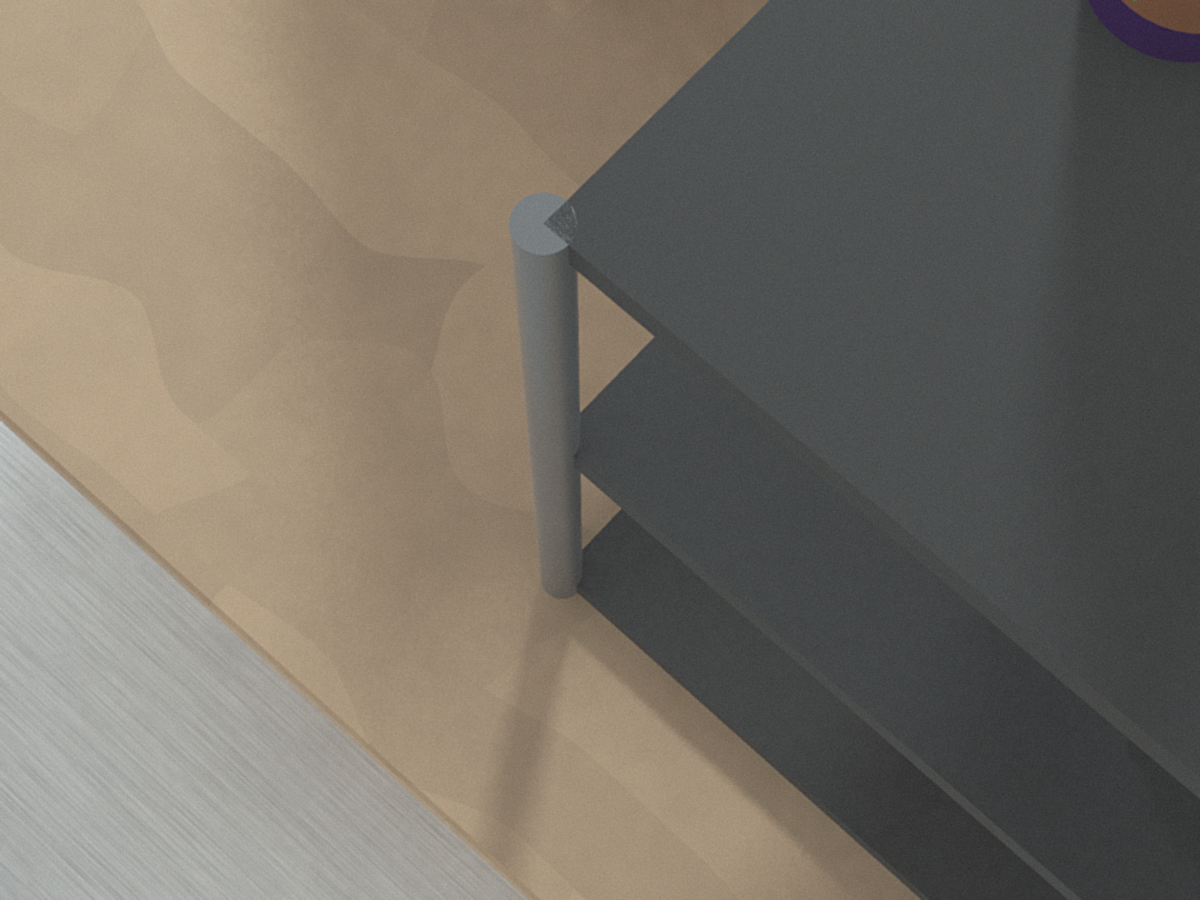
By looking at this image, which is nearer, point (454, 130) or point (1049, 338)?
point (1049, 338)

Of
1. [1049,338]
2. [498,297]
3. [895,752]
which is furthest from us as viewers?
[498,297]

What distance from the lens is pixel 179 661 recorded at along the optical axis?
1.620 meters

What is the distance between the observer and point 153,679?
1615mm

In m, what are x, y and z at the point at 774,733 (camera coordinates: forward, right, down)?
(0.828, 0.071, 0.116)

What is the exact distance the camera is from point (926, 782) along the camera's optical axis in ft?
2.697

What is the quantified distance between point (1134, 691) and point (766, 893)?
362 mm

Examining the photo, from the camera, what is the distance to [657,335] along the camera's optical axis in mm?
523

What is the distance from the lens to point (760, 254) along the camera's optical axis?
0.520 metres

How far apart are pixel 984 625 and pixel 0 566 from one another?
1.154m

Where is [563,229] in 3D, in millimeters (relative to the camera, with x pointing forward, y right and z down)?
(521, -9, -57)

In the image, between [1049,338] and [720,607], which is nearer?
[1049,338]

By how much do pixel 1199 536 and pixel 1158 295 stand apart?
0.064 metres

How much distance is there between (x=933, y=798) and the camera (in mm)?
820

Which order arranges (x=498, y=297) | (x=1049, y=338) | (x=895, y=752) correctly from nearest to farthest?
(x=1049, y=338) < (x=895, y=752) < (x=498, y=297)

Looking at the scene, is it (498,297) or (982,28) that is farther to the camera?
(498,297)

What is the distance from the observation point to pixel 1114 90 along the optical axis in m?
0.535

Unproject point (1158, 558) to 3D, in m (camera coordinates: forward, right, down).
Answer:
(0.494, 0.136, 0.026)

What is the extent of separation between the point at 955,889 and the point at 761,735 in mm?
98

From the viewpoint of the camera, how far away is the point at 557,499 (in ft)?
2.369

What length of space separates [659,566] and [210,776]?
83.7cm

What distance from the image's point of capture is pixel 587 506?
2.858ft

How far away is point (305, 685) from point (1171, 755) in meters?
0.449
